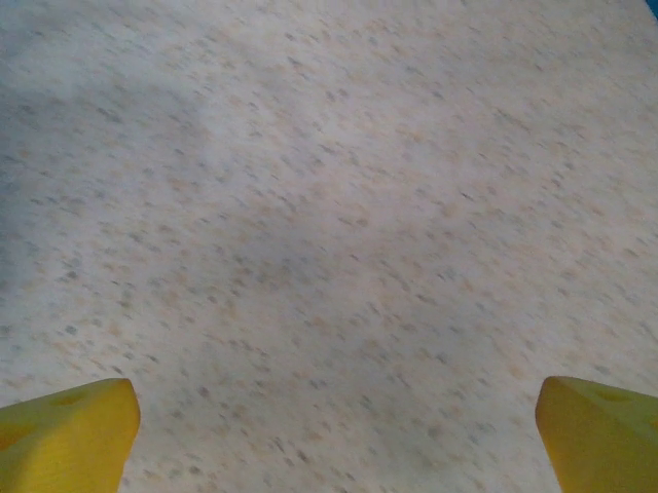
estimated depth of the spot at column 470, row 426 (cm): 14
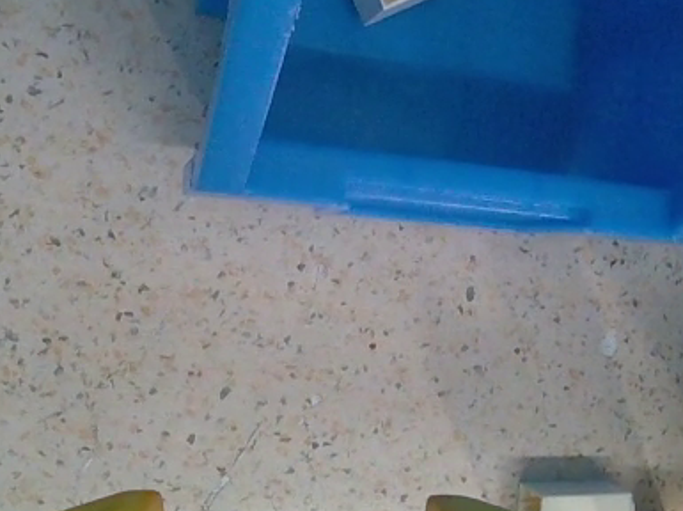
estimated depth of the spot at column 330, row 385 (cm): 24
